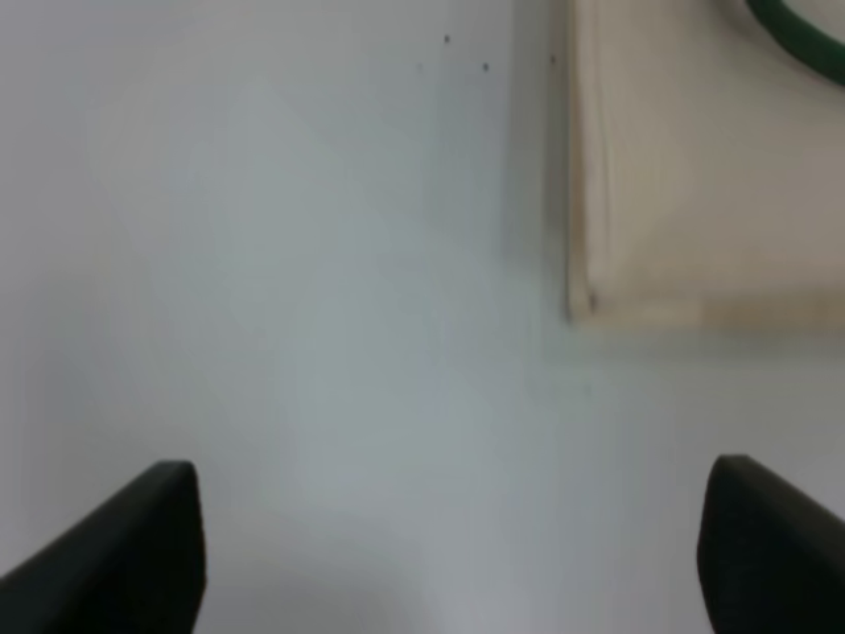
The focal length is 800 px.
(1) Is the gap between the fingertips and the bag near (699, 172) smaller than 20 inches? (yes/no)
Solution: yes
